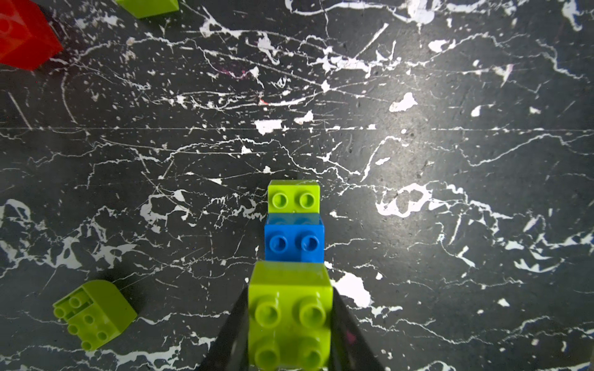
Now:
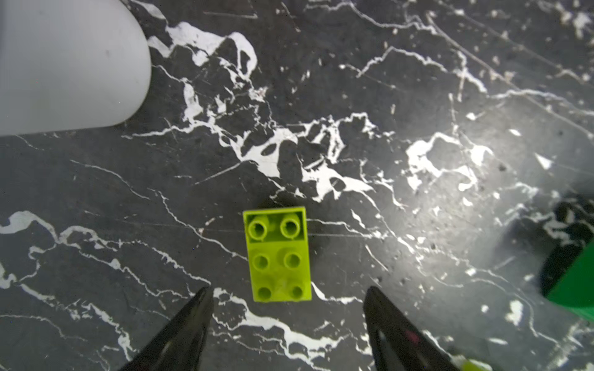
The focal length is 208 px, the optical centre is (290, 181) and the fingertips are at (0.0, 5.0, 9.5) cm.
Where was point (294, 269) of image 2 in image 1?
[92, 324]
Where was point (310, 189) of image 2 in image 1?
[103, 263]
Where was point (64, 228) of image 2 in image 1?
out of view
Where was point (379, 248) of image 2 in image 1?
[164, 276]
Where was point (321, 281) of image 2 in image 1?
[146, 313]
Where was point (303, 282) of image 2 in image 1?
[103, 328]
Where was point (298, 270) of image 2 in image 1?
[94, 323]
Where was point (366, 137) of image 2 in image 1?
[114, 218]
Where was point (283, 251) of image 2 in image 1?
[81, 317]
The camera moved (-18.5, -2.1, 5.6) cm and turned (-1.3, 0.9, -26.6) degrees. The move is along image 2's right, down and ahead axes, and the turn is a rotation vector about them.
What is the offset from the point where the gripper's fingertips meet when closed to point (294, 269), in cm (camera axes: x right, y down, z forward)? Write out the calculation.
In image 1: (92, 324)
Lens distortion: small
Without the rotation = (92, 324) rotated by (1.3, -0.9, 26.6) degrees = (45, 215)
Disparity in x = 45 - 294 = -249 px
Pixels from centre = 45 - 290 = -245 px
Depth = (focal length * move right - pixels from centre * move ahead) / disparity = (208 * (-18.5) - (-245) * 5.6) / (-249) = (-3848 - (-1372)) / (-249) = -2476 / (-249) = 9.9 cm
Right of the camera: about 0.2 cm
Down from the camera: about 4.0 cm
From the fingertips = (right, down, depth) - fingertips = (0.2, 4.0, 9.9) - (0.0, 5.0, 9.5) = (0.2, -1.0, 0.4) cm
Between the fingers? maybe
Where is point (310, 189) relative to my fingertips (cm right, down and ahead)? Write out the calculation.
In image 1: (103, 263)
Lens distortion: small
Without the rotation = (103, 263) rotated by (1.3, -0.9, 26.6) degrees = (82, 165)
Disparity in x = 82 - 310 = -228 px
Pixels from centre = 82 - 290 = -208 px
Depth = (focal length * move right - pixels from centre * move ahead) / disparity = (208 * (-18.5) - (-208) * 5.6) / (-228) = (-3848 - (-1164.8)) / (-228) = -2683.2 / (-228) = 11.8 cm
Right of the camera = (x - centre x) * depth / focal length = (310 - 290) * 11.8 / 208 = 1.1 cm
Down from the camera = (y - centre y) * depth / focal length = (189 - 181) * 11.8 / 208 = 0.5 cm
From the fingertips = (right, down, depth) - fingertips = (1.1, 0.5, 11.8) - (0.0, 5.0, 9.5) = (1.1, -4.5, 2.3) cm
Between the fingers? no
